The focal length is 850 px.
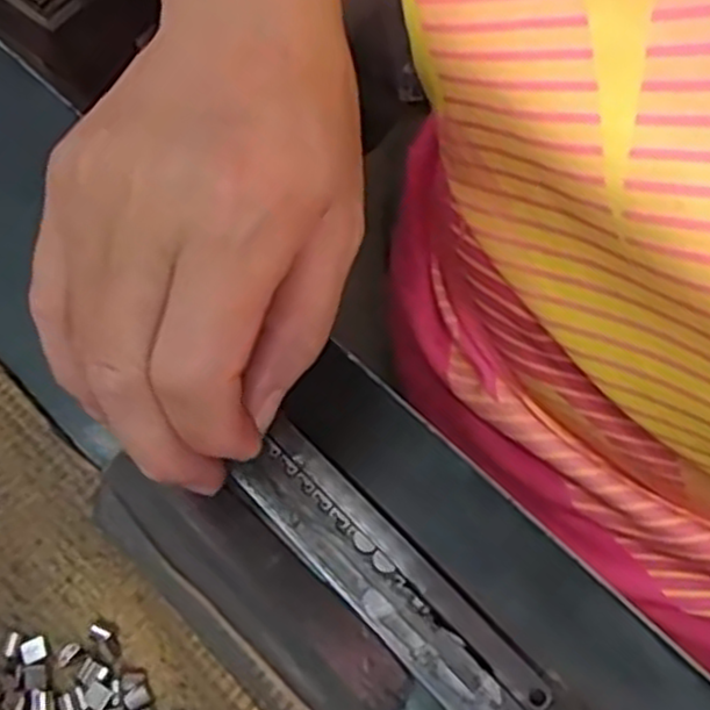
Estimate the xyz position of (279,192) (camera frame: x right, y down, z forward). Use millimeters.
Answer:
(-17, -37, 196)

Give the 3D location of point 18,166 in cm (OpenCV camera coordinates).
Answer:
(-19.5, -10.9, 49.1)

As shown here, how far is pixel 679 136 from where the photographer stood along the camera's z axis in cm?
17.5

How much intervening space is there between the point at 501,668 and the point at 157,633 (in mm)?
98

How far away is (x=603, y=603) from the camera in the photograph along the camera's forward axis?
0.235 metres

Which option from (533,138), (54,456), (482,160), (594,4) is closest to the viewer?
(594,4)

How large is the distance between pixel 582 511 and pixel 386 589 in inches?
4.80

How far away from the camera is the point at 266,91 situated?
8.08 inches

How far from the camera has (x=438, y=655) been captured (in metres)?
0.208

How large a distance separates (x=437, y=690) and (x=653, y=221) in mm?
122

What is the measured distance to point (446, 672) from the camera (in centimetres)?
20.7

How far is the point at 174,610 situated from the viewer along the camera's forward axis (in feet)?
0.794

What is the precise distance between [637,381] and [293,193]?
10.1 centimetres

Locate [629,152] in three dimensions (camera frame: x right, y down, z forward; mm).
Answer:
(59, -44, 183)

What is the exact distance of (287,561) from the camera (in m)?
0.243

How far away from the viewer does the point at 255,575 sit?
0.241 meters

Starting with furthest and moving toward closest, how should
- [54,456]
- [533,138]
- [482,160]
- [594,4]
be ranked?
[54,456]
[482,160]
[533,138]
[594,4]

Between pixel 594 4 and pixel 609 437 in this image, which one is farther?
pixel 609 437

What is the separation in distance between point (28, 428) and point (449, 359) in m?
0.158

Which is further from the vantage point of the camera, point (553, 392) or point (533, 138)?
point (553, 392)

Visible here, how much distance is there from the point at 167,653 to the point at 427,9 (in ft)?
0.609

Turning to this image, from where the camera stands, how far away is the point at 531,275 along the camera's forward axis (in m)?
0.237

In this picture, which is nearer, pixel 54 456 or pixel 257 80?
pixel 257 80
